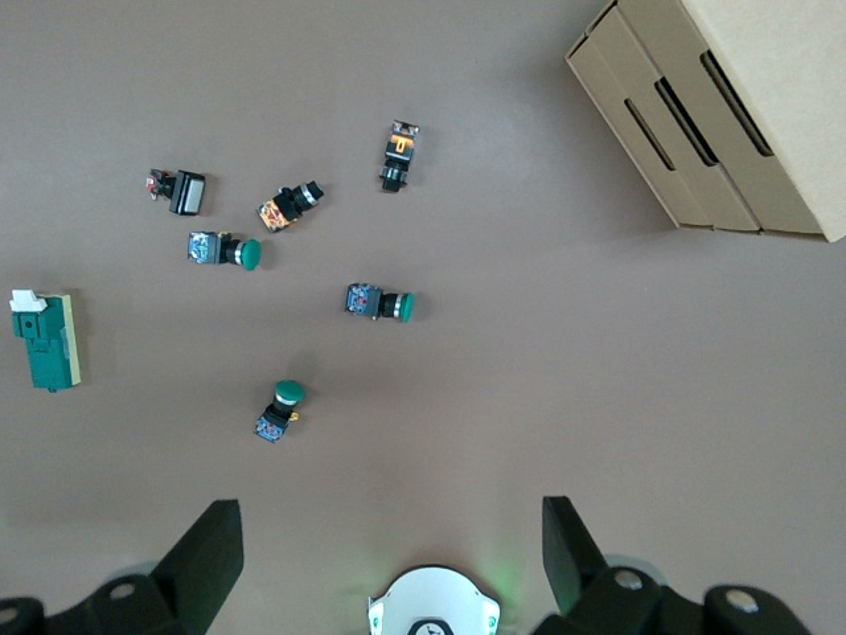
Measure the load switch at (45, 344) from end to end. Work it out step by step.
True size ≈ 13.0 cm
Endpoints: (39, 293), (52, 392)
Apparent size = √((52 - 39)² + (392 - 293)²) = 100 px
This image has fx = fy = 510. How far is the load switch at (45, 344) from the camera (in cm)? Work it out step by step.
Depth = focal length × true size / apparent size = 510 × 13.0 / 100 = 66.3 cm
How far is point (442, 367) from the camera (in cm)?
66.3
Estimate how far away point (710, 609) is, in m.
0.095
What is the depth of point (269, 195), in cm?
62.2
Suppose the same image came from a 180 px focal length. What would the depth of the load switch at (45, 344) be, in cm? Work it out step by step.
Depth = focal length × true size / apparent size = 180 × 13.0 / 100 = 23.4 cm
